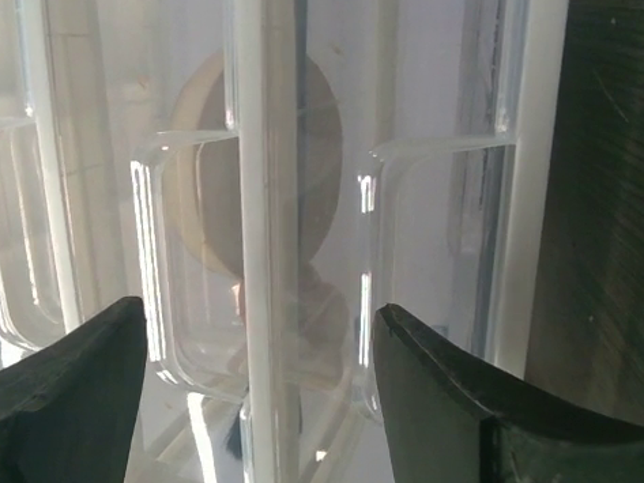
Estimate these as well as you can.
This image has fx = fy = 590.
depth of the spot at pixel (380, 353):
14.2 centimetres.
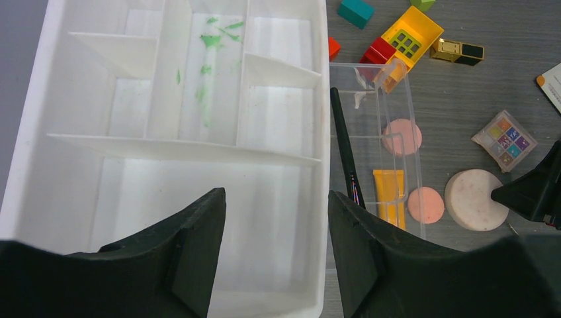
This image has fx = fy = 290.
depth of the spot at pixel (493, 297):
3.9 centimetres.
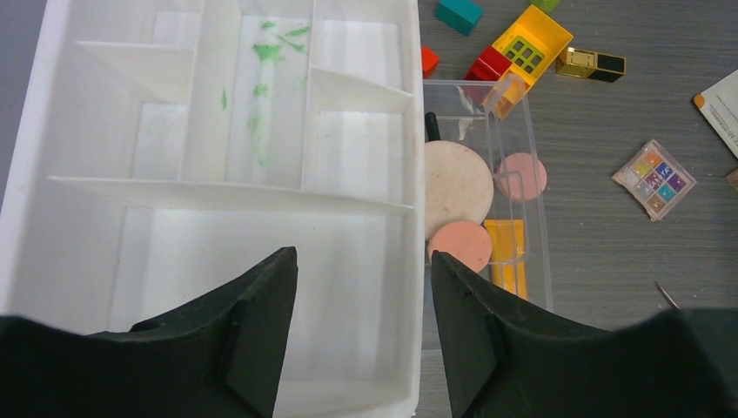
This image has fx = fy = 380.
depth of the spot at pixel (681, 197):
43.7 centimetres.
